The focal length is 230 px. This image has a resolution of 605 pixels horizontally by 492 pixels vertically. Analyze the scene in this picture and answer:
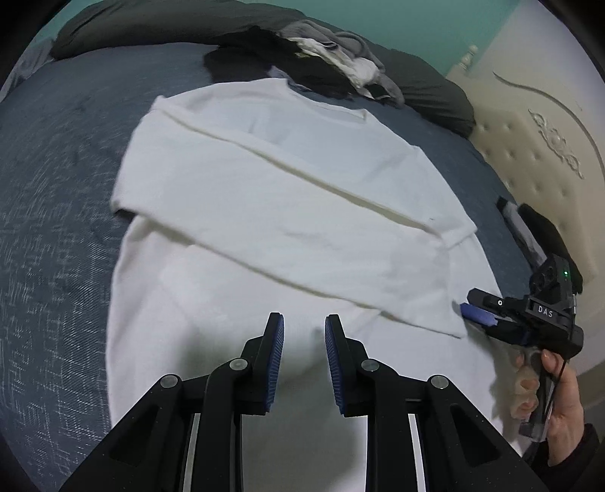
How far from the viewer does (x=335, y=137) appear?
0.29 metres

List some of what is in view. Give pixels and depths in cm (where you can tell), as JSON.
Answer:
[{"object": "dark blue speckled bed", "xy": [57, 197]}, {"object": "cream tufted headboard", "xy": [537, 151]}, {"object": "white long-sleeved cotton shirt", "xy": [287, 212], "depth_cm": 18.1}]

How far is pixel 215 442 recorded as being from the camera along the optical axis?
0.04 metres

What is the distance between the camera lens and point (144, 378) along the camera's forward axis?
8.9 cm

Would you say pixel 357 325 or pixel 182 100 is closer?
pixel 357 325

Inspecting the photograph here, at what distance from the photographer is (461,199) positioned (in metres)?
0.41

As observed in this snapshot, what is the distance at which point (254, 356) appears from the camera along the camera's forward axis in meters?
0.08

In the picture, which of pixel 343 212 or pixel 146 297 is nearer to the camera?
pixel 146 297

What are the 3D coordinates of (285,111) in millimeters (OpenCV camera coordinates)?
(-25, -201, 280)

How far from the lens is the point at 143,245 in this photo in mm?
122

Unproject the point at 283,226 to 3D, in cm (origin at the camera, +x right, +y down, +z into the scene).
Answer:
(-1.5, -2.2, 17.2)

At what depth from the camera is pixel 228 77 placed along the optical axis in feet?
0.95

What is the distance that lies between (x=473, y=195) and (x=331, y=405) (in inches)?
22.90

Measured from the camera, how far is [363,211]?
21.9cm

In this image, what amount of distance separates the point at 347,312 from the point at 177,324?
0.11 m

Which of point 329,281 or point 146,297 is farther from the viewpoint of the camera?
point 329,281

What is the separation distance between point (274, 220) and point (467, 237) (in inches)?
12.47

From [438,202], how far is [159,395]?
0.39 m
